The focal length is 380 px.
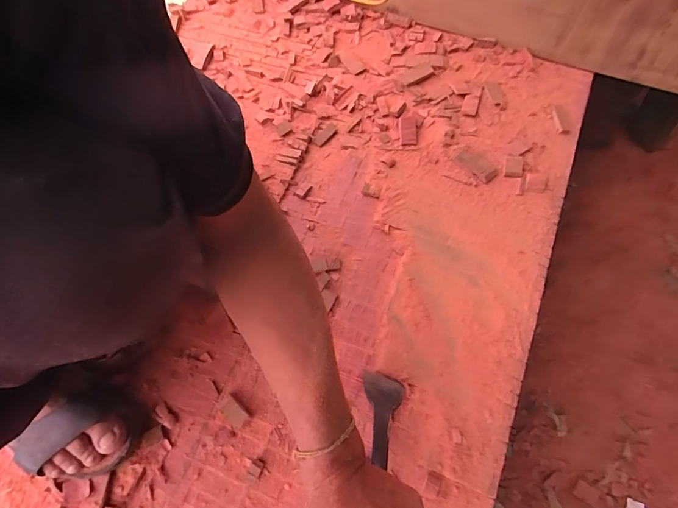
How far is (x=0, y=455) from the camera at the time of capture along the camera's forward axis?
43.8 centimetres

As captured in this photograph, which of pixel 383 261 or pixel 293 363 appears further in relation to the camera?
pixel 383 261

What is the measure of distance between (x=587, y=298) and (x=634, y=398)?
37.4cm

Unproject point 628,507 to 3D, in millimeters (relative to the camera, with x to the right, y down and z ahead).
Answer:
(929, 814, 1202)

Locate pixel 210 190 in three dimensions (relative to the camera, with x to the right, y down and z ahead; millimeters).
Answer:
(-79, -39, 229)

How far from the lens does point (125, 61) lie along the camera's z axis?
15.6 cm

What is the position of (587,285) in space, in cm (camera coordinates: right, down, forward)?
(100.0, 12.9, 151.0)

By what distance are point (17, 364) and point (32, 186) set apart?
0.068 metres

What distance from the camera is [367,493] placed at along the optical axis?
0.284 meters

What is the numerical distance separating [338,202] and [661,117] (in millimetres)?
1831

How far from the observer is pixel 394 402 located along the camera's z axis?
1.421 ft

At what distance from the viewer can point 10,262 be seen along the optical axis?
12.6cm

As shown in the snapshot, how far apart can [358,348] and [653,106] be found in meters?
1.916

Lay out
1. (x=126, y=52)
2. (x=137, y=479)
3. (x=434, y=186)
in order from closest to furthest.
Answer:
(x=126, y=52) < (x=137, y=479) < (x=434, y=186)

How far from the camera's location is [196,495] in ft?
1.415

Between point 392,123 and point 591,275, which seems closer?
point 392,123

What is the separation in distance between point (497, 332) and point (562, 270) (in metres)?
1.306

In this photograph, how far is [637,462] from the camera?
1240 mm

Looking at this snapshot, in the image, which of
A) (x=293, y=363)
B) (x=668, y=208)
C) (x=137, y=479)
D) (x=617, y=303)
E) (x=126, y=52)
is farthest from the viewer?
(x=668, y=208)

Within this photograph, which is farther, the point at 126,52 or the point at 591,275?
the point at 591,275

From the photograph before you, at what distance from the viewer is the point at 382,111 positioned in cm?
62.1

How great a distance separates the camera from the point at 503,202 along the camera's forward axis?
0.556m

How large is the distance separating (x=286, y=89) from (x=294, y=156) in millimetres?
139
